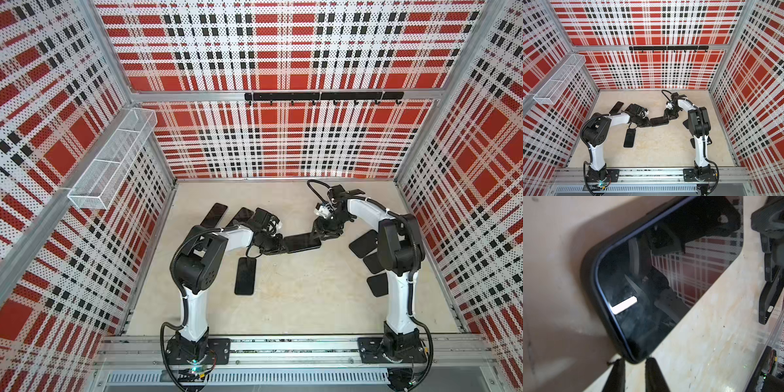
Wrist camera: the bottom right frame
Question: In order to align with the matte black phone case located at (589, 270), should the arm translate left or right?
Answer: Left.

